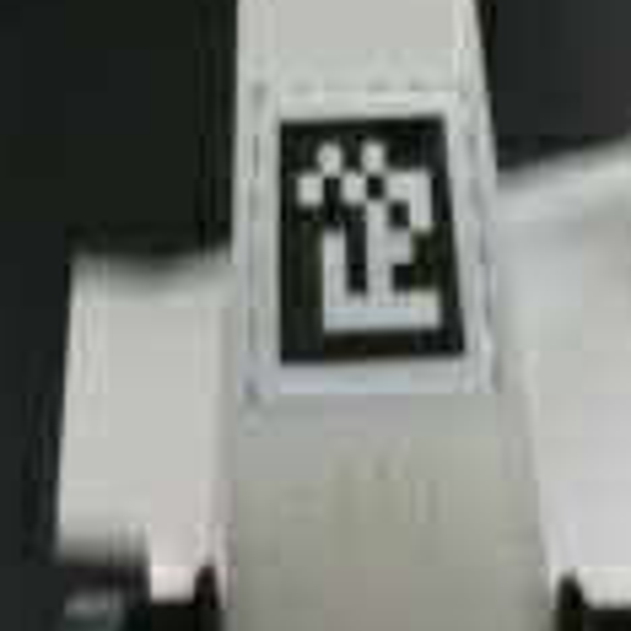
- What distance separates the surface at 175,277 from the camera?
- approximately 30.4 centimeters
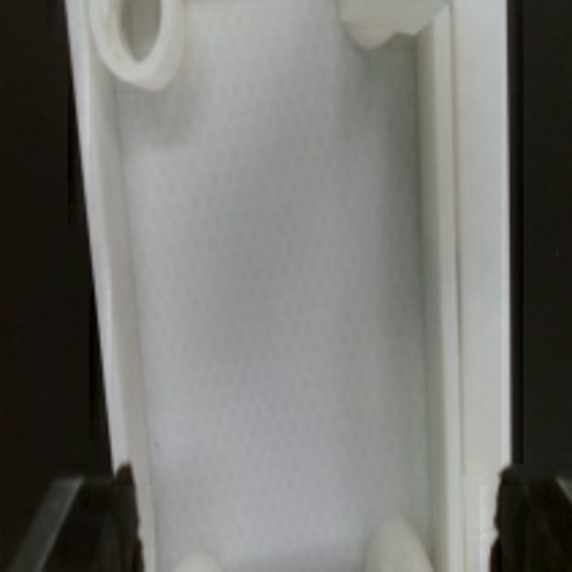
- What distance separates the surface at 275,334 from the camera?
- approximately 21.0 centimeters
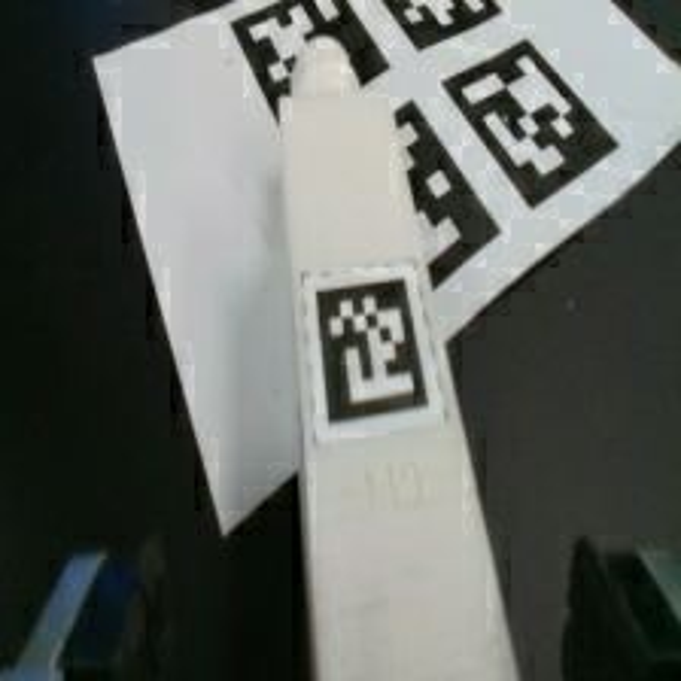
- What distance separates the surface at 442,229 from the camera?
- approximately 15.7 centimeters
